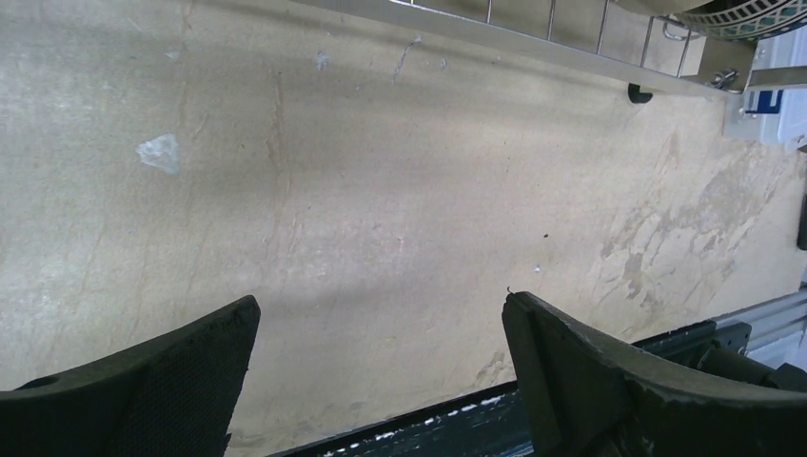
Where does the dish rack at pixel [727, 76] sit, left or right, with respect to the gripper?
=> right
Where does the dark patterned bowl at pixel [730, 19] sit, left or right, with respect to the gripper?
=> right
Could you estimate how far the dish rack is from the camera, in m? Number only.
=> 0.246
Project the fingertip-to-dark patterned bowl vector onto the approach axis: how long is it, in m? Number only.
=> 0.128
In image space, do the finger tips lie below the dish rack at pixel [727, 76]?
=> yes
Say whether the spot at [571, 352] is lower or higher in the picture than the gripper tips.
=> lower
